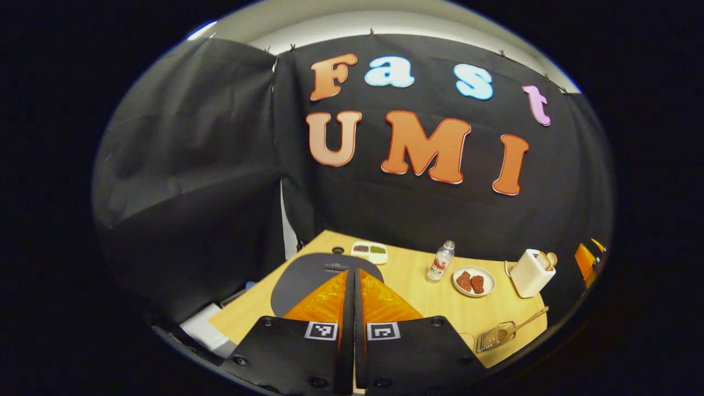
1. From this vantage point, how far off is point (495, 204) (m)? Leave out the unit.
0.558
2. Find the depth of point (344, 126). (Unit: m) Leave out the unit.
0.809
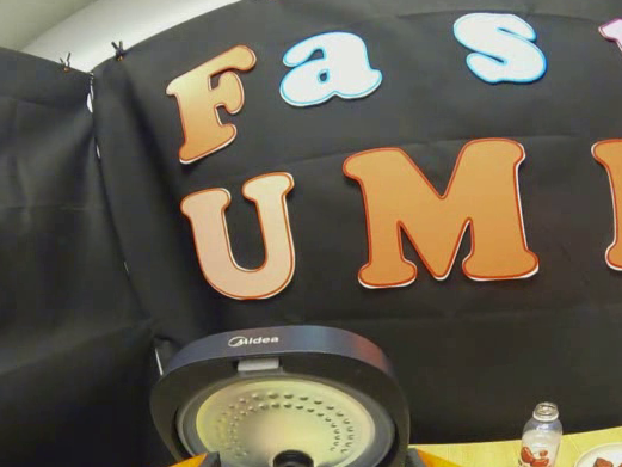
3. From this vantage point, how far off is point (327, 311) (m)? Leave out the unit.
0.827
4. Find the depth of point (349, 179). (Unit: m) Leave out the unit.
0.802
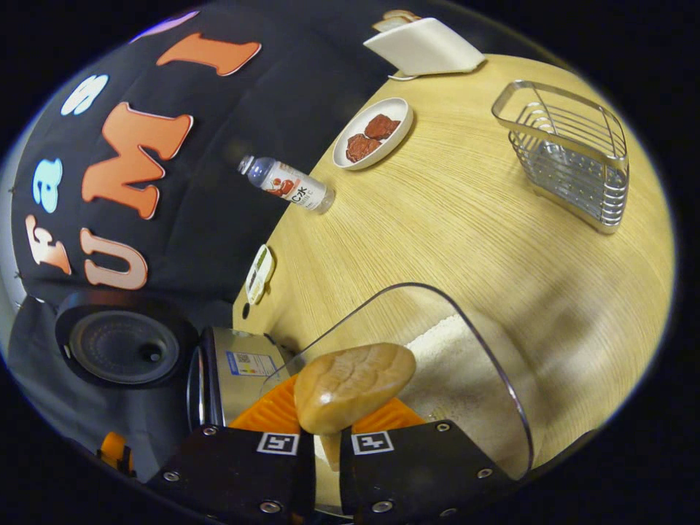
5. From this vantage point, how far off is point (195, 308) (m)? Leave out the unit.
0.785
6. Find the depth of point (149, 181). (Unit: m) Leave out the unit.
0.438
